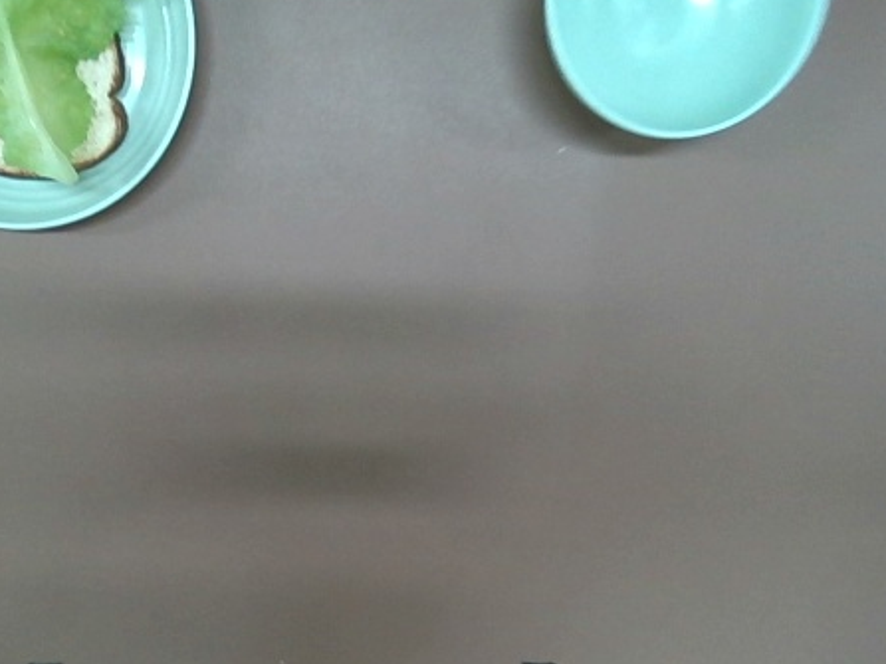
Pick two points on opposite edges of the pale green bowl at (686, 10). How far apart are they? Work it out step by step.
Physical span ≈ 13.2 cm
Opposite edges: (548, 22), (823, 22)
Apparent span = 823 - 548 = 275 px
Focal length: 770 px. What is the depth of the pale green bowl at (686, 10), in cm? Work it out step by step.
Depth = focal length · physical span / apparent span = 770 · 13.2 / 275 = 37.0 cm
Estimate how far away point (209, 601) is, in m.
0.507
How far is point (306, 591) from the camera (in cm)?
50.4
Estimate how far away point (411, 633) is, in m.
0.513
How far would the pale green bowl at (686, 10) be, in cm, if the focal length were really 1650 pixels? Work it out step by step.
Depth = focal length · physical span / apparent span = 1650 · 13.2 / 275 = 79.2 cm
